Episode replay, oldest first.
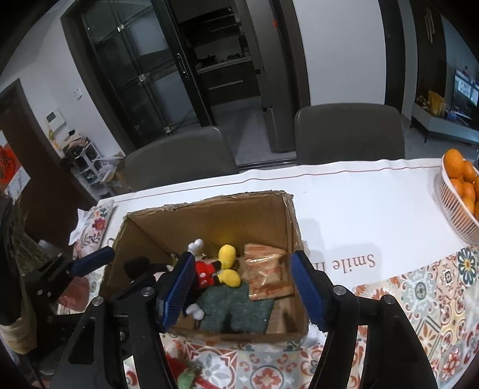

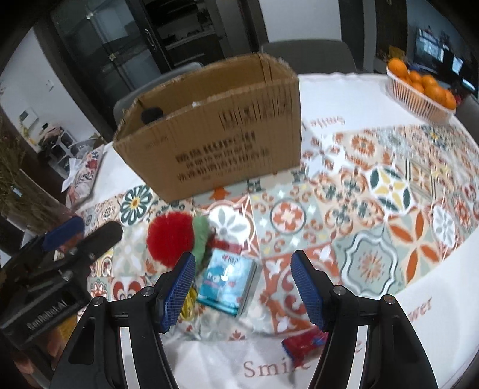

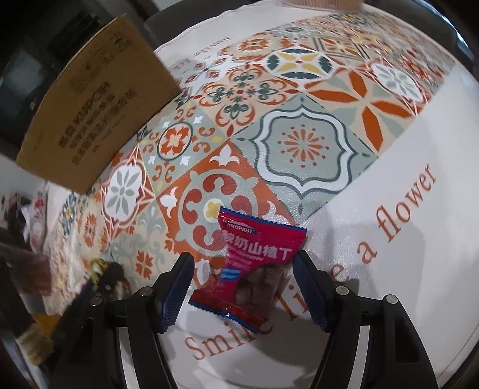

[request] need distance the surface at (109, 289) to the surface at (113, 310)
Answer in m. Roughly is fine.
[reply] ~0.10 metres
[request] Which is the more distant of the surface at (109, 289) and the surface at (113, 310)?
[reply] The surface at (109, 289), by depth.
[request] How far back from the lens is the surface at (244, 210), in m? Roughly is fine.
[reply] That's 0.14 metres.
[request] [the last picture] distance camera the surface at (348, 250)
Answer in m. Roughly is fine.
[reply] 0.11 metres or so.
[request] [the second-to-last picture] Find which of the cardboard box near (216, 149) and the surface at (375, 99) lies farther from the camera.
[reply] The farther one is the surface at (375, 99).
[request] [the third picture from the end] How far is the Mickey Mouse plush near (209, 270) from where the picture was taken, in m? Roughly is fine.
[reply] Maybe 0.25 metres.
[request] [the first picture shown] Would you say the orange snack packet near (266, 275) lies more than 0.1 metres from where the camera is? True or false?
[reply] True
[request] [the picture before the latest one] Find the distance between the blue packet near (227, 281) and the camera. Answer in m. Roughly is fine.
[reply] The camera is 0.19 metres from the blue packet near (227, 281).
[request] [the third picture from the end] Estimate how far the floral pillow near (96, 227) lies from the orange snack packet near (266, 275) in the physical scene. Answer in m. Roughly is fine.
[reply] Best guess: 0.51 metres.
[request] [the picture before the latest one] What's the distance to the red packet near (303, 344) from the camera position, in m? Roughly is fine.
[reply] It's roughly 0.14 metres from the lens.
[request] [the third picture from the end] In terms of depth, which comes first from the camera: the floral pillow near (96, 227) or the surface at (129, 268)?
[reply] Looks like the surface at (129, 268).
